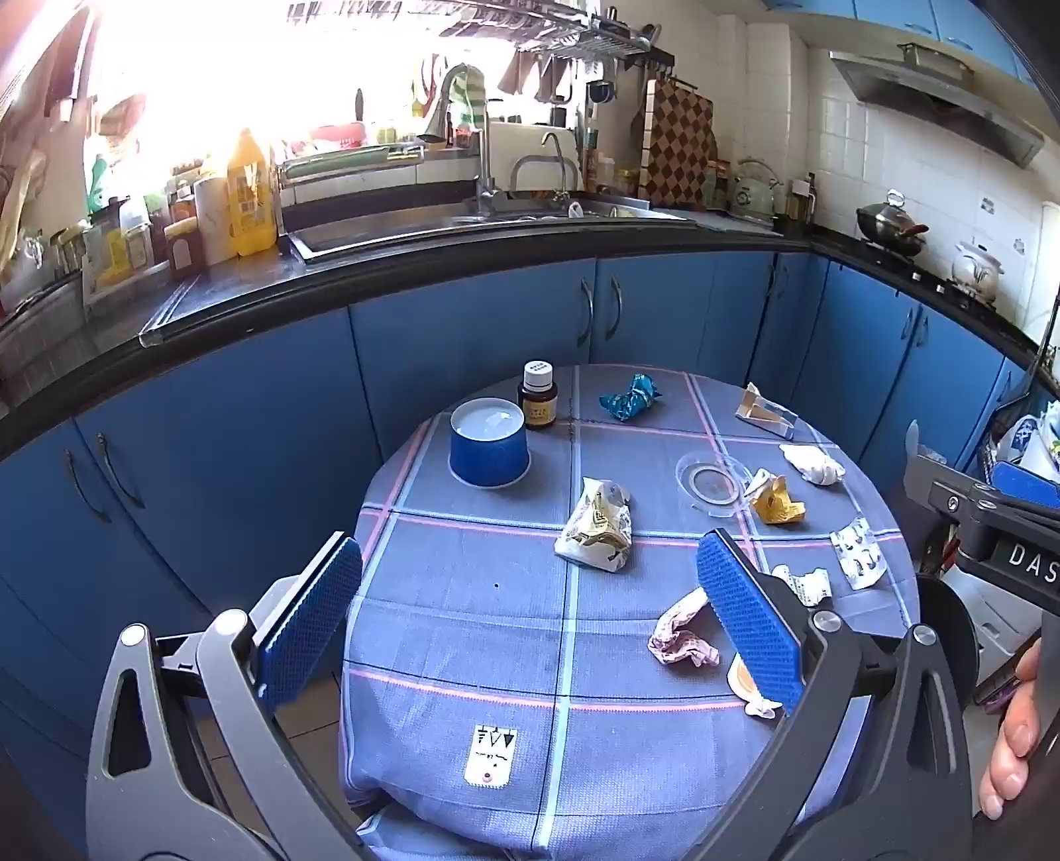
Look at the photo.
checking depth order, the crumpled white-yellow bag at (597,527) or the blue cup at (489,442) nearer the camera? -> the crumpled white-yellow bag
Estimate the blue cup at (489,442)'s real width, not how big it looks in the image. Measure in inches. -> 2.9 in
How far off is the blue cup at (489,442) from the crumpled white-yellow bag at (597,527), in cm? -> 12.1 cm
